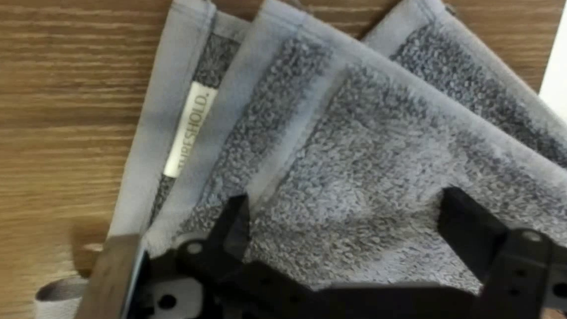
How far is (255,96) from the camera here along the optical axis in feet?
0.471

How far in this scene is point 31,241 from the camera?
0.547 feet

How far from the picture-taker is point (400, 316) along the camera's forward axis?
84 mm

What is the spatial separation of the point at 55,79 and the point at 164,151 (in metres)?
0.048

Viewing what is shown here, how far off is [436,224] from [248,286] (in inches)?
4.21

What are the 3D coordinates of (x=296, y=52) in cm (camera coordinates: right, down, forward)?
(0.5, -4.0, 13.9)

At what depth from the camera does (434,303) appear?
0.089 meters

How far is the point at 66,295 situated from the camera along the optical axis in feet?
0.593

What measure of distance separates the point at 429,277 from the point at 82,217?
6.41 inches

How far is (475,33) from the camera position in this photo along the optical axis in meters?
0.154

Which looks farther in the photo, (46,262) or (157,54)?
(46,262)

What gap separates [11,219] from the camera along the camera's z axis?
0.161 meters

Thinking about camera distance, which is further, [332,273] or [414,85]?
[332,273]

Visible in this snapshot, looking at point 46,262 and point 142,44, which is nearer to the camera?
point 142,44

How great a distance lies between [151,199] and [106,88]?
4.9 centimetres

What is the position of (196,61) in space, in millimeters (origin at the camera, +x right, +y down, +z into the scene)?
(-34, -38, 141)

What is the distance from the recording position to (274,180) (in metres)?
0.152

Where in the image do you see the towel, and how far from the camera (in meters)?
[362, 143], 0.149 meters
